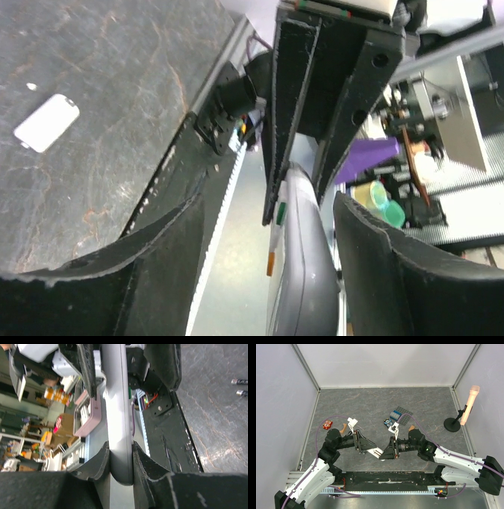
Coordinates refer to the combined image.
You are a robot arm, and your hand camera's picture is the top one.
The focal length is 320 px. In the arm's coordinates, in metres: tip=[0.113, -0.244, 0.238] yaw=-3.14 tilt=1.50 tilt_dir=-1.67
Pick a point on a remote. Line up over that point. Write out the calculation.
Remote: at (303, 270)
Spot straight below the gripper: (36, 269)
Offset right in the picture ≈ -0.023 m (measured in the arm's xy plane; from this camera angle, the point appears right of the landing spot)
Offset up in the picture ≈ -0.040 m
Picture right, in the arm's axes = (cos(yaw), sin(yaw)) = (cos(-3.14), sin(-3.14)) = (-1.000, -0.002)
Picture up, in the arm's axes = (-sin(yaw), cos(yaw)) = (0.002, -1.000)
Move = offset right × picture right + offset up × picture up = -0.023 × (-1.000, -0.002) + (-0.040) × (0.002, -1.000) = (0.023, 0.040) m
Goal = tip + move = (0.113, -0.244) + (0.023, 0.040) = (0.136, -0.204) m
Length of the move = √(0.023² + 0.040²) = 0.046 m
Lined up already (within 0.02 m)? 0.046 ≥ 0.02, so no
